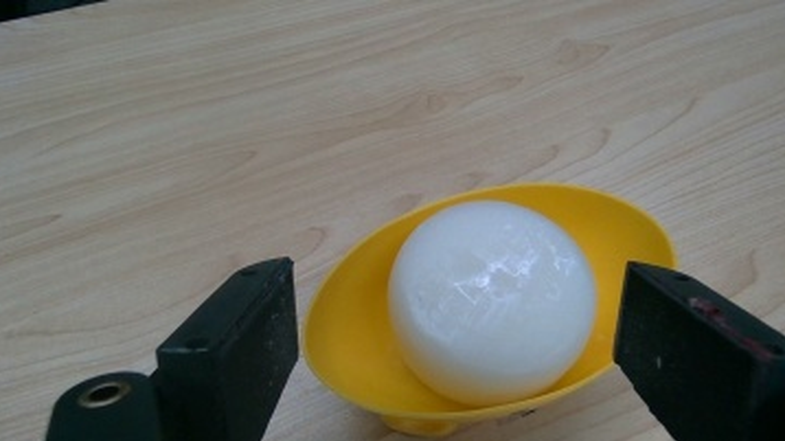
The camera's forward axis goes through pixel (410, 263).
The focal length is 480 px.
Q1. Determine the 3D coordinates of the white ball in the camera frame, defined as x right, y down, z forward, and express them in meters.
A1. (0.024, 0.010, 0.140)

